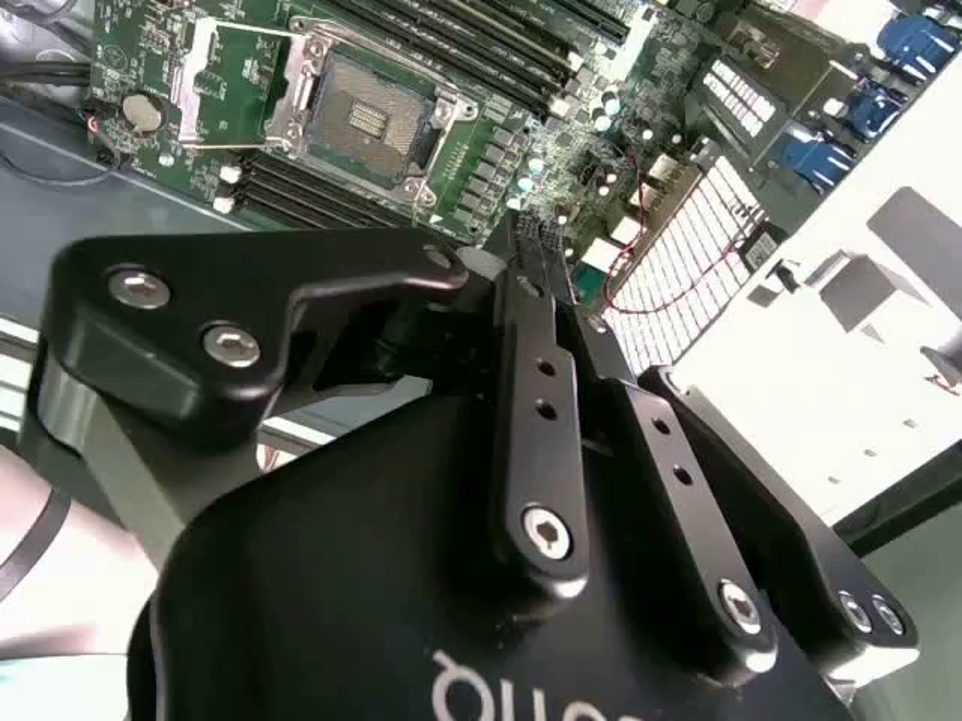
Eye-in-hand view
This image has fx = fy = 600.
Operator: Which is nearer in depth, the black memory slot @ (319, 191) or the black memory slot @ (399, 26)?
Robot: black memory slot @ (399, 26)
